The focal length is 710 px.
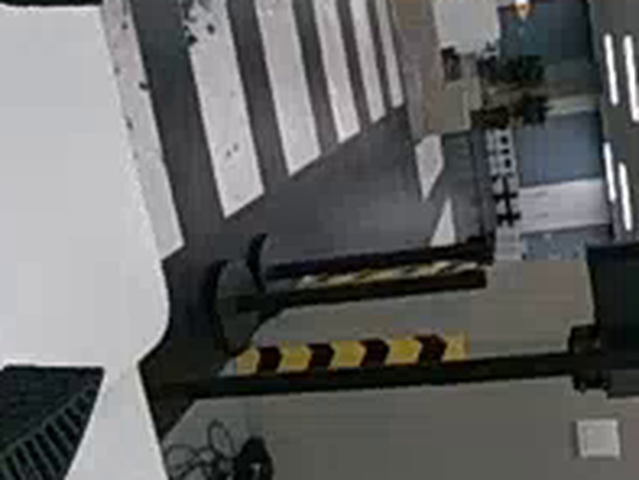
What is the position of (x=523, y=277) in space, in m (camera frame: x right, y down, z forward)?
(0.821, 0.147, 2.811)

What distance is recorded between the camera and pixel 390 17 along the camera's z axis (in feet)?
20.023

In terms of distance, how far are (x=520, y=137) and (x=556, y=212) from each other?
167.9 cm

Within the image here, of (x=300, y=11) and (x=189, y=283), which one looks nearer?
(x=189, y=283)

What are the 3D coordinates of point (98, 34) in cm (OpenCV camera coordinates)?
(-18.3, -17.2, 58.1)

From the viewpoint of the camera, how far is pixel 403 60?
645.8 centimetres

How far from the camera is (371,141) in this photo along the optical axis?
4866 millimetres

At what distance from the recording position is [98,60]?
57.8cm

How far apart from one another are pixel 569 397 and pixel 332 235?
177.6 cm

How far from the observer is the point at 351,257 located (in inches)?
108.84

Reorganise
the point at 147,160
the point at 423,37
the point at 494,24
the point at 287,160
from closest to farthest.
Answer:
the point at 147,160, the point at 287,160, the point at 423,37, the point at 494,24

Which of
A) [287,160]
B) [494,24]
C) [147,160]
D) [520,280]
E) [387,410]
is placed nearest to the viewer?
[147,160]

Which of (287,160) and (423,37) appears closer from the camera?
(287,160)

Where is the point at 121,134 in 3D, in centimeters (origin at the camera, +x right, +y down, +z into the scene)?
(-16.8, -9.1, 60.2)

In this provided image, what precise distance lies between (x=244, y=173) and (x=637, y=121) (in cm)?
858.2

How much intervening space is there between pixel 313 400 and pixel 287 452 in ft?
0.718

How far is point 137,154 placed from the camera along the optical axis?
203.2cm

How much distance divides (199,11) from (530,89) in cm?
1238.4

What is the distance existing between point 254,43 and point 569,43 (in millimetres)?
12053

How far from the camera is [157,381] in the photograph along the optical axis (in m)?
2.042

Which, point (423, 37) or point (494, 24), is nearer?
point (423, 37)

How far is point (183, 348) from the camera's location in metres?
2.188

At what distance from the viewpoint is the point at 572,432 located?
2273 millimetres
